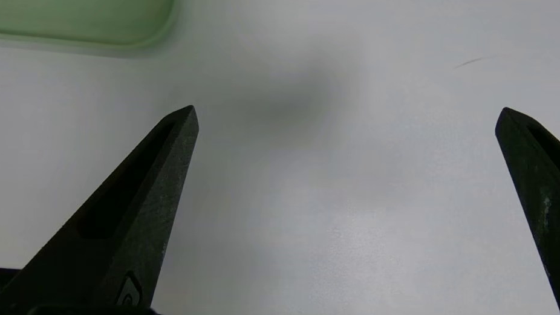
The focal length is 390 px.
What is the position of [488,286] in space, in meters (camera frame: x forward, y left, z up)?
(0.263, -0.144, -0.090)

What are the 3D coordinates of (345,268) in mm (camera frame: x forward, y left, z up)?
(263, -44, -74)

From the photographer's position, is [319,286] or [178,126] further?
[319,286]

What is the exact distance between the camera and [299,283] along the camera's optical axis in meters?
0.264

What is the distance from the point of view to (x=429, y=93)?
259 millimetres

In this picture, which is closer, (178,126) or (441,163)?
(178,126)

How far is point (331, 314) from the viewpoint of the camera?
0.265 meters

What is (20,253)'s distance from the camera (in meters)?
0.264

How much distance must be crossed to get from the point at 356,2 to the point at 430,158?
0.117 meters

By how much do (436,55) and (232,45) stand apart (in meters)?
0.138

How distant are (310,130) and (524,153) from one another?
16.9cm

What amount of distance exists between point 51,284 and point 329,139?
0.683ft

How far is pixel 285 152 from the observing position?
0.855ft

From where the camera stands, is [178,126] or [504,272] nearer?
[178,126]

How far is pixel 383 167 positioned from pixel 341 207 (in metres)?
0.039

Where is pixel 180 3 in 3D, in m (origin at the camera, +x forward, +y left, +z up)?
(0.257, 0.065, 0.101)

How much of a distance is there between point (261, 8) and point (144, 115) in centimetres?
10.3

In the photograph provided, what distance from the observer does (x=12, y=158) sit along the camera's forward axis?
26.1 cm

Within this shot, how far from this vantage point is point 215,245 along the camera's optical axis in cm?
26.3

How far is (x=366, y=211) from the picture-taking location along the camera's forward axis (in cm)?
26.2

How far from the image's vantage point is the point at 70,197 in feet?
0.861
